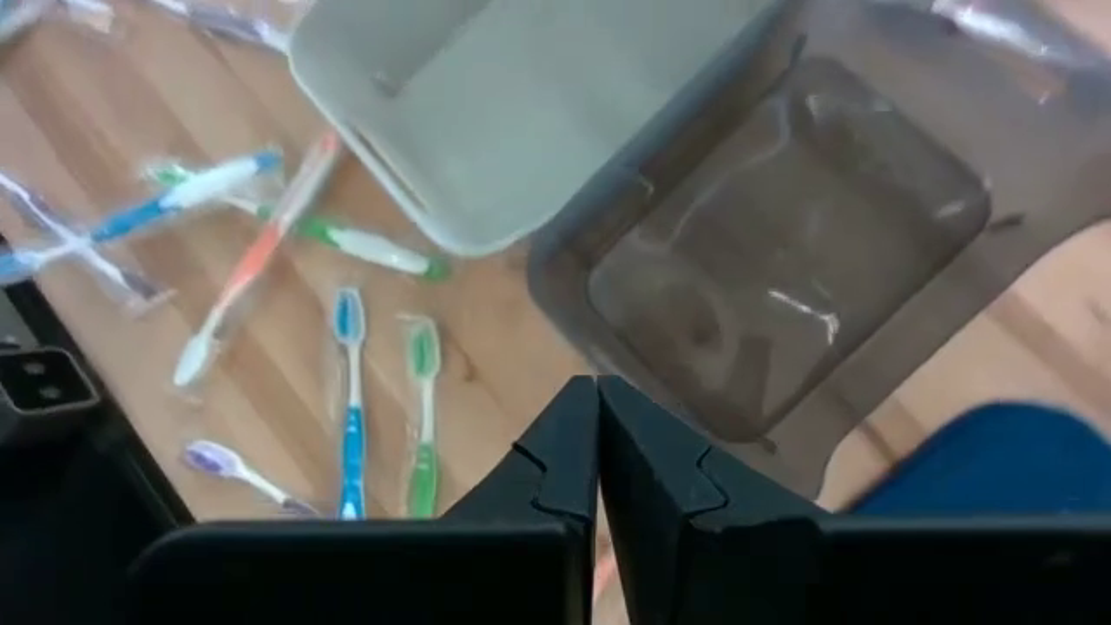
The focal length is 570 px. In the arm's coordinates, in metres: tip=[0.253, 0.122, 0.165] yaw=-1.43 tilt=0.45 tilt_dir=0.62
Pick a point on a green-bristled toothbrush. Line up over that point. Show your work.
Green-bristled toothbrush: pixel (422, 337)
Spot straight below the gripper: (651, 360)
Offset right in the picture ≈ -0.121 m
Offset up in the picture ≈ 0.011 m
Picture right, in the arm's axes = (cos(yaw), sin(yaw)) = (cos(-1.43), sin(-1.43)) = (0.140, -0.990)
Picture up, in the arm's axes = (-sin(yaw), cos(yaw)) = (0.990, 0.140)
Move = offset right × picture right + offset up × picture up = -0.121 × (0.140, -0.990) + 0.011 × (0.990, 0.140) = (-0.006, 0.121) m
New position = tip + move = (0.253, 0.122) + (-0.006, 0.121) = (0.247, 0.243) m
Length of the move = √((-0.006)² + 0.121²) = 0.121 m
Lined up before moving (within 0.02 m)? 0.121 ≥ 0.02, so no
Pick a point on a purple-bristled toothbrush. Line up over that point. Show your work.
Purple-bristled toothbrush: pixel (210, 457)
Spot straight below the gripper: (651, 360)
Offset right in the picture ≈ -0.242 m
Offset up in the picture ≈ -0.057 m
Picture right, in the arm's axes = (cos(yaw), sin(yaw)) = (cos(-1.43), sin(-1.43)) = (0.140, -0.990)
Picture up, in the arm's axes = (-sin(yaw), cos(yaw)) = (0.990, 0.140)
Move = offset right × picture right + offset up × picture up = -0.242 × (0.140, -0.990) + (-0.057) × (0.990, 0.140) = (-0.090, 0.232) m
New position = tip + move = (0.253, 0.122) + (-0.090, 0.232) = (0.163, 0.354) m
Length of the move = √((-0.090)² + 0.232²) = 0.249 m
Lined up before moving (within 0.02 m)? 0.249 ≥ 0.02, so no
